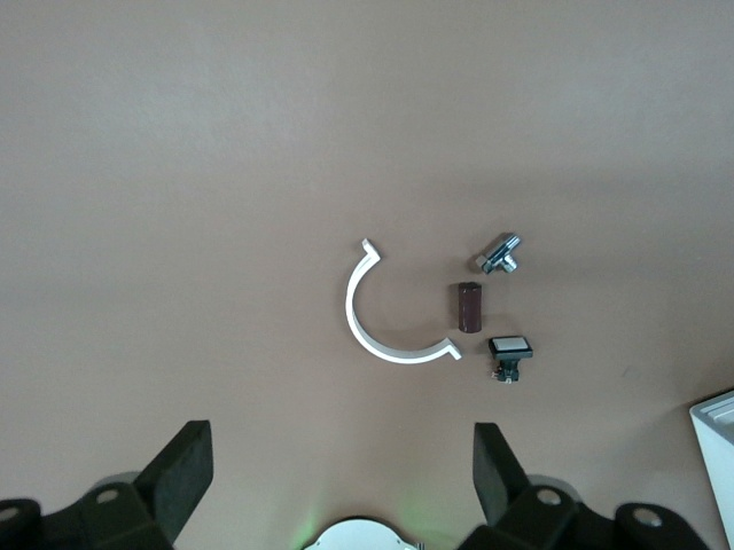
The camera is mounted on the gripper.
claw tip to the white curved clamp at (x=396, y=355) distance - 17.0 inches
